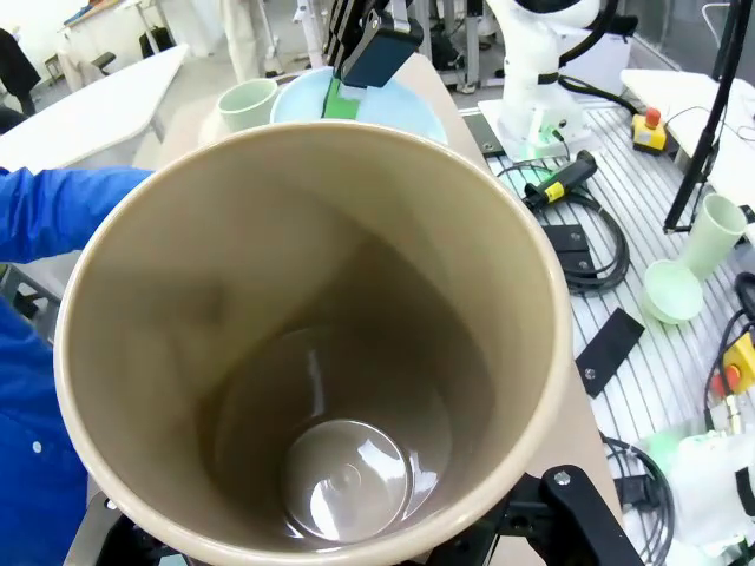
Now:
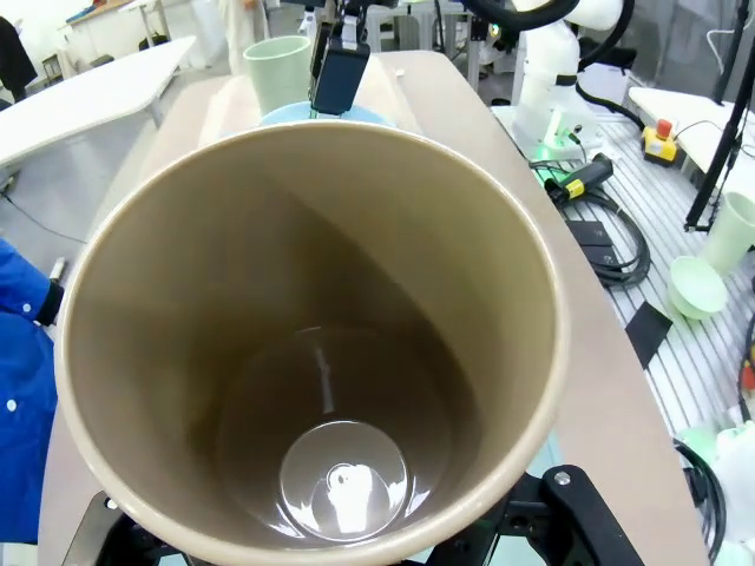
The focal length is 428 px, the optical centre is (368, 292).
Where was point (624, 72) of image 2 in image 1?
[626, 40]
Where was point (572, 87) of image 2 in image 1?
[555, 83]
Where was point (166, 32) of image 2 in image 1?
[165, 24]
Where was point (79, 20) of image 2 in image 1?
[77, 21]
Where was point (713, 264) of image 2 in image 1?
[691, 267]
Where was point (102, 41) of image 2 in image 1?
[101, 40]
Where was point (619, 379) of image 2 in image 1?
[562, 405]
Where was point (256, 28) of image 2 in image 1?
[254, 18]
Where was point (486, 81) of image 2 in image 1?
[488, 52]
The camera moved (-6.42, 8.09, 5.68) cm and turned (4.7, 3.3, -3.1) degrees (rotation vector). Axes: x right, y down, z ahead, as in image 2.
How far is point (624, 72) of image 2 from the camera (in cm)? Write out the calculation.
Match in image 1: (626, 40)
Lens distortion: too large to triangulate
Depth ≈ 182.3 cm
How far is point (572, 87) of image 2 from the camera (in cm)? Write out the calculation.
Match in image 1: (555, 83)
Lens distortion: too large to triangulate
Depth ≈ 73.8 cm
